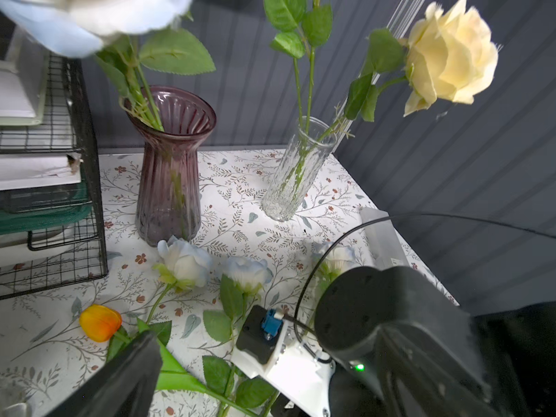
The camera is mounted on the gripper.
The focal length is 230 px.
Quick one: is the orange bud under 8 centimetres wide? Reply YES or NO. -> YES
